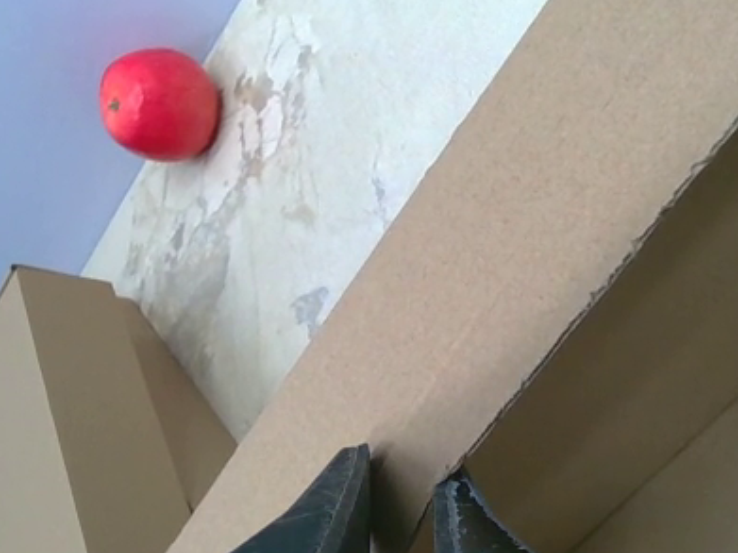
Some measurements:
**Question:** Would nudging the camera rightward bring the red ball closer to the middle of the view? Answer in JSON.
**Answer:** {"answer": "no"}

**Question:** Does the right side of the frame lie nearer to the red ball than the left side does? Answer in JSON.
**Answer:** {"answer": "no"}

